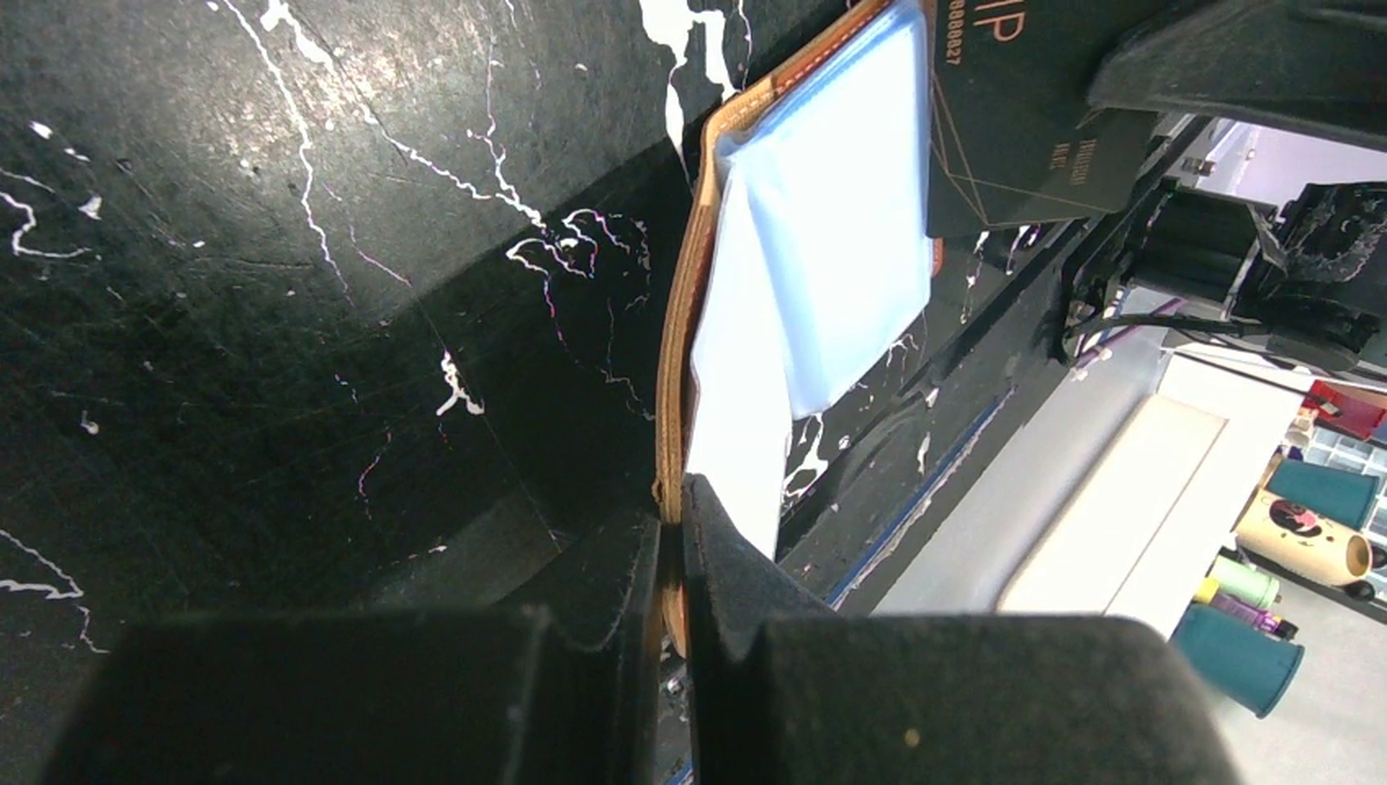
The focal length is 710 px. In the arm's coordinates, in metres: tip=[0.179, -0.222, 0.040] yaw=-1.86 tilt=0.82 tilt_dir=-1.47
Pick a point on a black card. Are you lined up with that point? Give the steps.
Black card: pixel (1037, 156)
Spot straight below the gripper: (592, 431)
Gap right in the image ≈ 0.118 m
Gap up in the image ≈ 0.049 m
Image right, in the arm's axes = (cos(yaw), sin(yaw)) = (cos(-1.86), sin(-1.86)) = (-0.285, -0.958)
Image up, in the arm's axes = (-sin(yaw), cos(yaw)) = (0.958, -0.285)
Move = gap right × image right + gap up × image up = 0.118 × (-0.285, -0.958) + 0.049 × (0.958, -0.285) = (0.013, -0.127) m
Goal = tip + move = (0.179, -0.222) + (0.013, -0.127) = (0.192, -0.349) m
Length of the move = √(0.013² + (-0.127)²) = 0.128 m
Lined up (within 0.02 m)? 0.128 ≥ 0.02, so no
